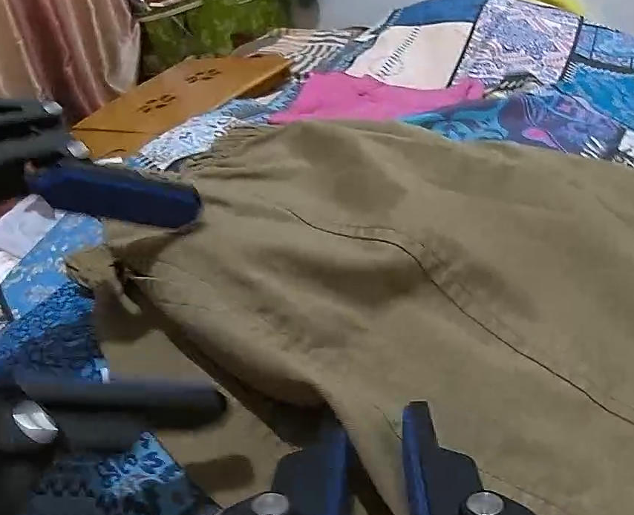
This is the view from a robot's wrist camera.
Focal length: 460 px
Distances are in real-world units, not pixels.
| range the point at (59, 101) to the point at (585, 133) | 175.8 centimetres |
| the point at (419, 153) depth | 20.9 centimetres |
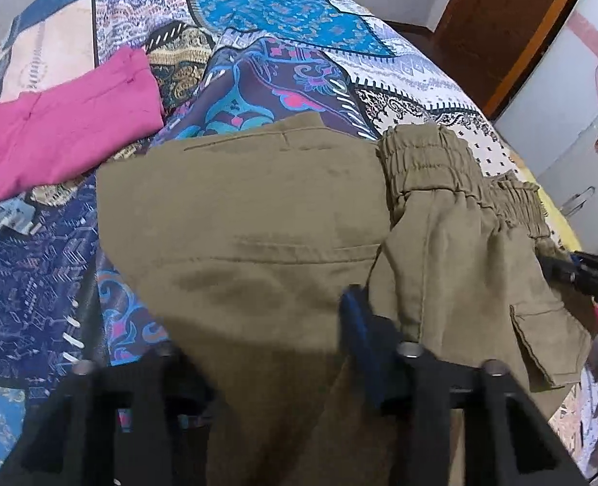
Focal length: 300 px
| range the point at (427, 61) to the point at (81, 70) | 48.7 centimetres |
| the point at (505, 226) depth | 15.5 centimetres |
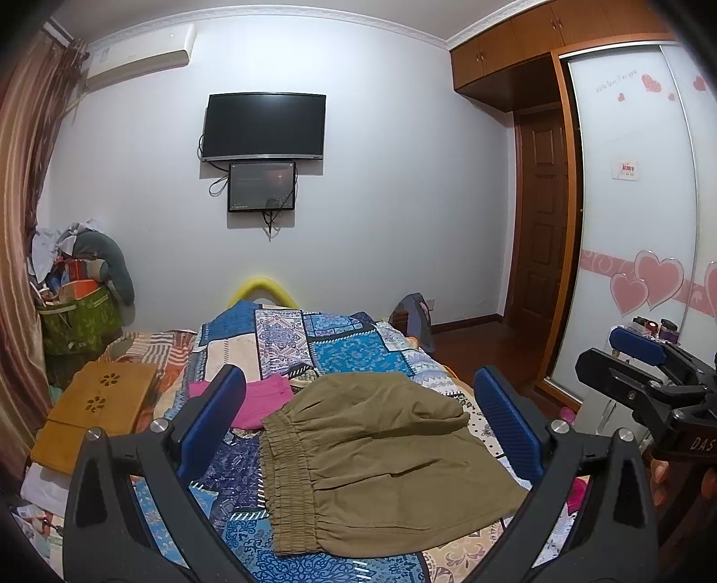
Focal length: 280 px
| range the point at (524, 455) to the point at (589, 290) | 148.1 centimetres |
| the point at (397, 170) depth | 175.3 centimetres |
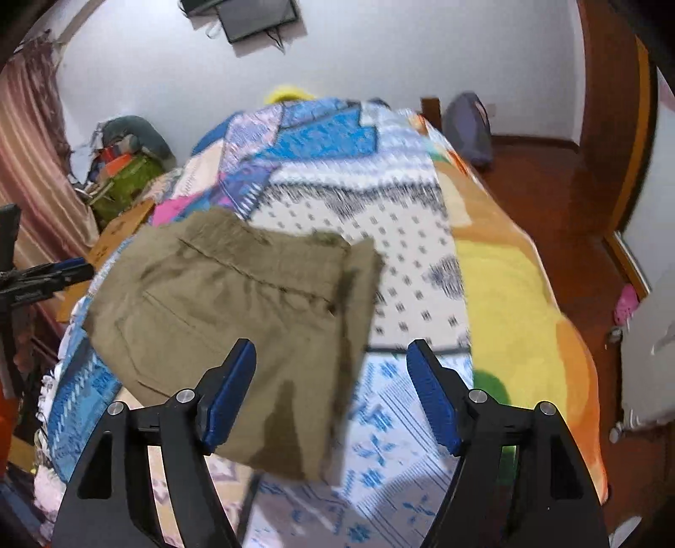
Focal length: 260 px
| range the point at (251, 433) to the point at (200, 130) | 178.9 centimetres |
| the point at (282, 390) depth | 14.5 centimetres |
